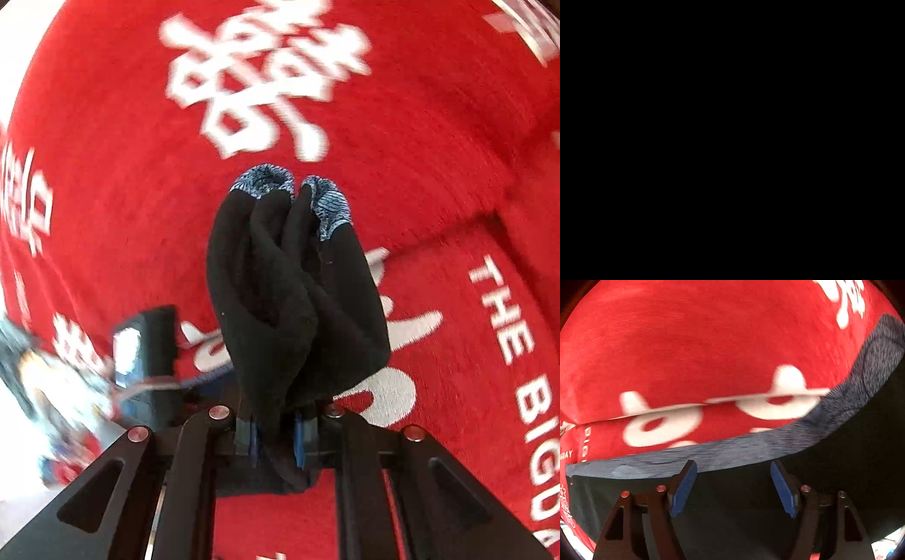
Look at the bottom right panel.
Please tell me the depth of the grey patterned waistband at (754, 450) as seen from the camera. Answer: 5.4 in
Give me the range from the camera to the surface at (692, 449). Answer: 5.4 in
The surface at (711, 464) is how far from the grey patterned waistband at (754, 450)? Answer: 1.9 in
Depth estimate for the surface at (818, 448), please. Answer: 5.4 in
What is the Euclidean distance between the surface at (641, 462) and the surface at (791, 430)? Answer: 7.4 in
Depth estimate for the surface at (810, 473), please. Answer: 4.9 in
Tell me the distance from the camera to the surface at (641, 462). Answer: 5.5 in
